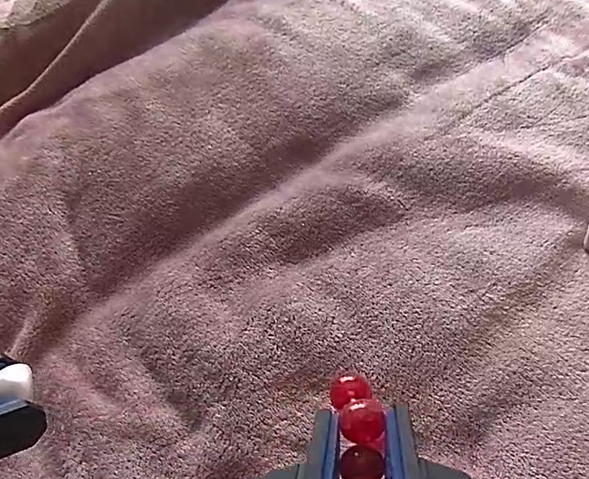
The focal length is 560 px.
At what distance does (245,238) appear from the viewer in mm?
282

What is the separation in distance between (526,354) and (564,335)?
20 millimetres

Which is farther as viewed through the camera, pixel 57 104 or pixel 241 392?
pixel 57 104

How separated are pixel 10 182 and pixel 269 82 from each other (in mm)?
173

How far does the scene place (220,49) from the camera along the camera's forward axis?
1.181 ft

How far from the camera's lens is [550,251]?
9.57 inches

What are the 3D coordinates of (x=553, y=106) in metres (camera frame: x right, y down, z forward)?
(0.147, -0.079, 0.294)

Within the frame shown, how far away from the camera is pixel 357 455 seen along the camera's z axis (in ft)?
0.364

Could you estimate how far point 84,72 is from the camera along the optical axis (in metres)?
0.387

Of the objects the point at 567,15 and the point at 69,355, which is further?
the point at 567,15

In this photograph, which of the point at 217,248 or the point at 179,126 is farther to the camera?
the point at 179,126

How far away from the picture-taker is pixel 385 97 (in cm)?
32.4

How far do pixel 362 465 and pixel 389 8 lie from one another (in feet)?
1.089

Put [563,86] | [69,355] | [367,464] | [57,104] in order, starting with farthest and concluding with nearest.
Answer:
[57,104]
[563,86]
[69,355]
[367,464]

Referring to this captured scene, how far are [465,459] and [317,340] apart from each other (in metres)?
0.082

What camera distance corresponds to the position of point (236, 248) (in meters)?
0.280

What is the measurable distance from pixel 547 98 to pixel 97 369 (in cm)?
28.5

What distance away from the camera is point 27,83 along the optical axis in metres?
0.386

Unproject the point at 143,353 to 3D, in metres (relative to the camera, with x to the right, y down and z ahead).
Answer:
(-0.072, 0.052, 0.255)

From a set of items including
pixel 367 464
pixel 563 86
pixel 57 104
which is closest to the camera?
pixel 367 464

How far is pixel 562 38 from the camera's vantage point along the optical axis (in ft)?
1.117

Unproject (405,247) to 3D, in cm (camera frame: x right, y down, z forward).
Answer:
(5.3, 0.3, 26.3)

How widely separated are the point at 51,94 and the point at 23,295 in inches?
6.71
